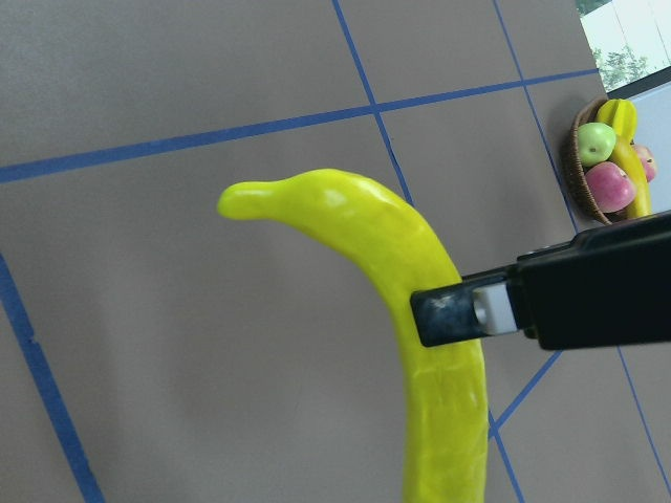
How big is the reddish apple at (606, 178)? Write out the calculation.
True span ≈ 8.3 cm
Endpoints: (598, 163), (622, 207)
Apparent span = sqrt((622 - 598)^2 + (207 - 163)^2) = 50 px
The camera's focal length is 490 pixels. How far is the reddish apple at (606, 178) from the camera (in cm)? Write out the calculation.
Distance = focal length * true span / apparent span = 490 * 8.3 / 50 = 81.3 cm
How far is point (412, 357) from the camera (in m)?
0.198
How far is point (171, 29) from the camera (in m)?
0.401
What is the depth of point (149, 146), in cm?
36.8
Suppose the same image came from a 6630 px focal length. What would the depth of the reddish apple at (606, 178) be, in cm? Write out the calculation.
Distance = focal length * true span / apparent span = 6630 * 8.3 / 50 = 1100.6 cm
